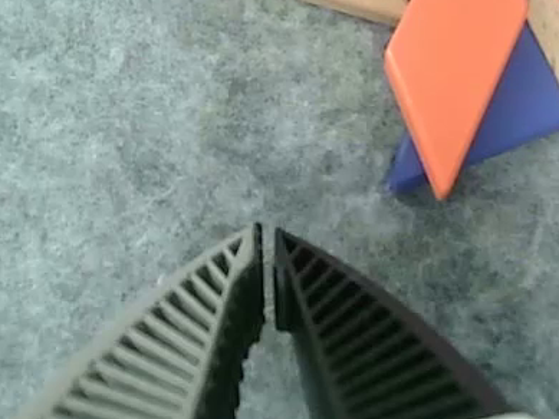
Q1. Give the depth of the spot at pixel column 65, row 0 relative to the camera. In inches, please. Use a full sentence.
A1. The scene depth at the spot at pixel column 65, row 0 is 5.7 inches.

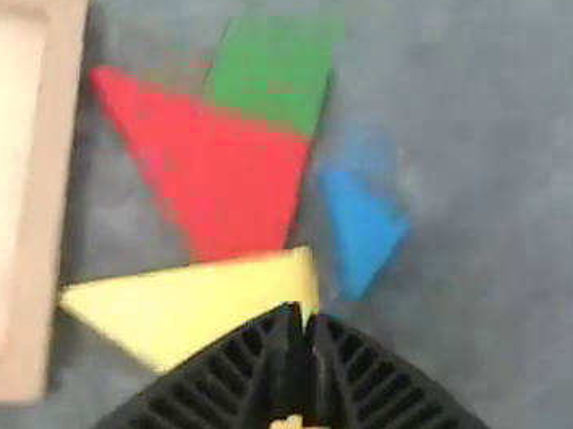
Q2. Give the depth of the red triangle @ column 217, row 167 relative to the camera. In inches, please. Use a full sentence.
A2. The scene depth at the red triangle @ column 217, row 167 is 8.8 inches.

